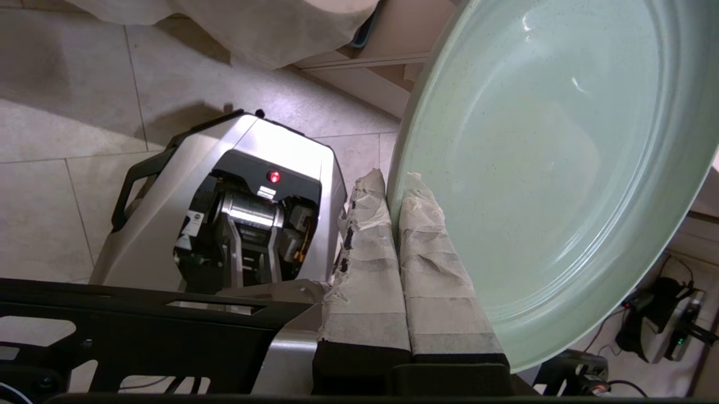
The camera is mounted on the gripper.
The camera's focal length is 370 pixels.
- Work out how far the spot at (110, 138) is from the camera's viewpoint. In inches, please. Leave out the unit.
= 36.3
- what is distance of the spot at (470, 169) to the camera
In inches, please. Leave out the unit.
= 6.1
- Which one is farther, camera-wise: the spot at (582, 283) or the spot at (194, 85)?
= spot at (194, 85)
